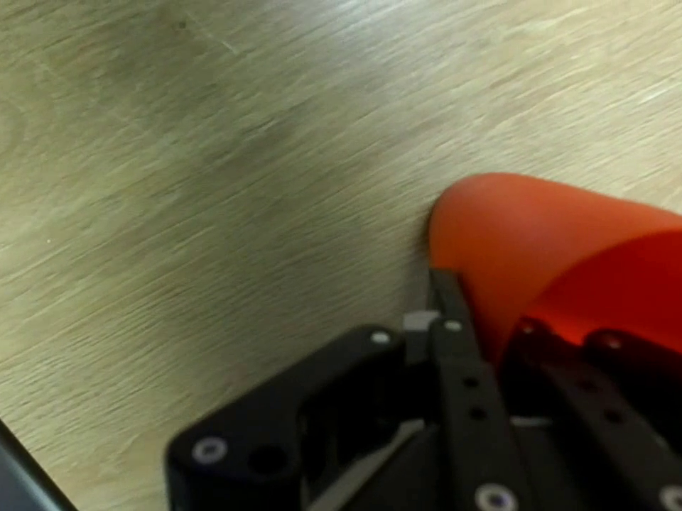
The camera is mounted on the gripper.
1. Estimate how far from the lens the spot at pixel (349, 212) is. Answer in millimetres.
253 mm
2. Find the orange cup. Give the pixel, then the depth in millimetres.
(506, 221), 164 mm
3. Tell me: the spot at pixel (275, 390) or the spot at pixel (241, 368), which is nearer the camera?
The spot at pixel (275, 390)
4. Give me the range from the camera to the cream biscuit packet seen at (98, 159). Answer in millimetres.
Not in this picture
